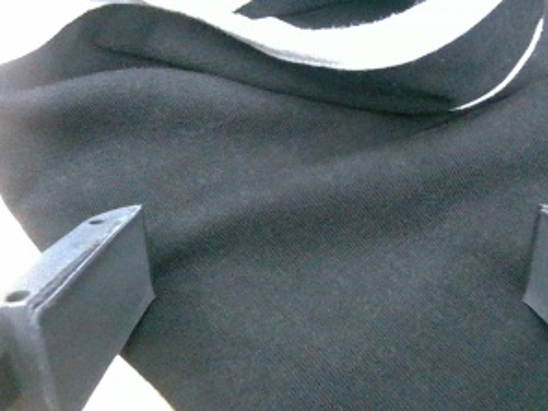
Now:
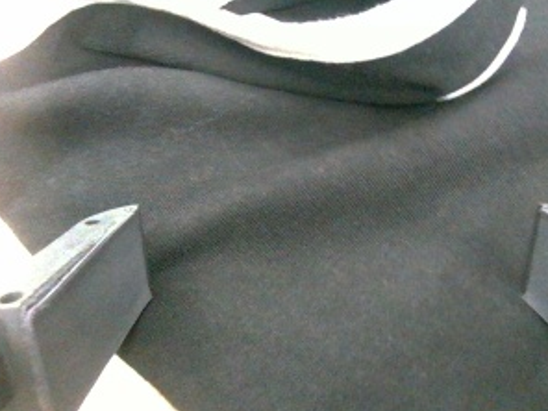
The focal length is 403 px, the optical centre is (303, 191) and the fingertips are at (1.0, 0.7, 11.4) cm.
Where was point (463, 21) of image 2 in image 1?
[478, 31]
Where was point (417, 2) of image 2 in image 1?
[432, 13]
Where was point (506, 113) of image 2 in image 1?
[520, 127]
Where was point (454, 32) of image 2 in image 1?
[469, 42]
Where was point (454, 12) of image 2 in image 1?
[469, 22]
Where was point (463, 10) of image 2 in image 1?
[479, 20]
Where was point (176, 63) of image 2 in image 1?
[189, 66]
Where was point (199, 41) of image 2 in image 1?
[212, 44]
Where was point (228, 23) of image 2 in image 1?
[242, 26]
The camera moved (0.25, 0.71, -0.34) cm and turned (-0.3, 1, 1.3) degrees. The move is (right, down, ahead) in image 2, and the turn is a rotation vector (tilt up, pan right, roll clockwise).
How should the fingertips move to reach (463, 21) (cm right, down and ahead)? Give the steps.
Match in image 1: (478, 31)
Lens distortion: small
With the camera's turn undone = (478, 31) rotated by (0.3, -1, -1.3) degrees = (466, 26)
Shift in y = 26 - 21 = 5 px, too small to triangulate
Estimated depth ~ 13.6 cm
Right of the camera = (x - centre x) * depth / focal length = (463 - 303) * 13.6 / 403 = 5.4 cm
Down from the camera = (y - centre y) * depth / focal length = (21 - 191) * 13.6 / 403 = -5.7 cm
Offset = (right, down, depth) - fingertips = (5.4, -5.7, 13.6) - (1.0, 0.7, 11.4) = (4.4, -6.4, 2.2) cm
Would closing now pinch that exact spot? no
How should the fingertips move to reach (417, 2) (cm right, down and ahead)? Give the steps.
Match in image 1: (432, 13)
Lens distortion: small
With the camera's turn undone = (432, 13) rotated by (0.3, -1, -1.3) degrees = (421, 9)
Shift in y = 9 - 2 = 7 px, too small to triangulate
Estimated depth ~ 13.6 cm
Right of the camera = (x - centre x) * depth / focal length = (417 - 303) * 13.6 / 403 = 3.8 cm
Down from the camera = (y - centre y) * depth / focal length = (2 - 191) * 13.6 / 403 = -6.4 cm
Offset = (right, down, depth) - fingertips = (3.8, -6.4, 13.6) - (1.0, 0.7, 11.4) = (2.8, -7.1, 2.2) cm
Would closing now pinch that exact spot? no
